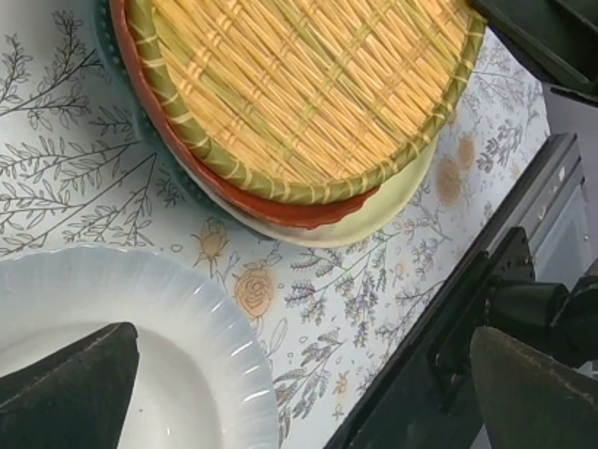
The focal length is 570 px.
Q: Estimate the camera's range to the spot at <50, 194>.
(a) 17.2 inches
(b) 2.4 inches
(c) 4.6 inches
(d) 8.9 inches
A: (d)
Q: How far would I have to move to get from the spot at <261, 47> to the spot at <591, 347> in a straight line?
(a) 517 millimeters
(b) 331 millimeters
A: (b)
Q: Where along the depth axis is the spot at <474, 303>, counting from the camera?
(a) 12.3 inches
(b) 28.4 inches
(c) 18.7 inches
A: (c)
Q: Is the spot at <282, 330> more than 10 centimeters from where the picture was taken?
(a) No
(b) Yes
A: (b)
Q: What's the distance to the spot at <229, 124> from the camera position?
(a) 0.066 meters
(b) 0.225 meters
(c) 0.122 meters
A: (b)
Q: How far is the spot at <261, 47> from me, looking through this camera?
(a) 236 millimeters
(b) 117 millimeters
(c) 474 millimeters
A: (a)
